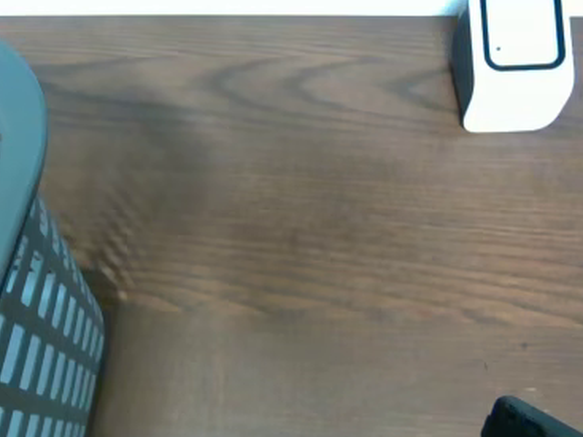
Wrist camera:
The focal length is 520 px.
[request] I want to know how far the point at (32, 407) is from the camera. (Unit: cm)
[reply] Looks like 25.9 centimeters.
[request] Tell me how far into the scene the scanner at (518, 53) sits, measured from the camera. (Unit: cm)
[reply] Close to 49.7 centimeters.
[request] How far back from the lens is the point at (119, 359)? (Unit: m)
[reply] Looks like 0.426 meters.
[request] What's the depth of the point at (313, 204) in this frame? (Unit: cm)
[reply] Roughly 50.0 centimeters from the viewpoint.
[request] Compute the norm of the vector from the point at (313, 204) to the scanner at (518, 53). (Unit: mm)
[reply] They're about 228 millimeters apart.
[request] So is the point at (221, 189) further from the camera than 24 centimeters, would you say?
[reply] Yes
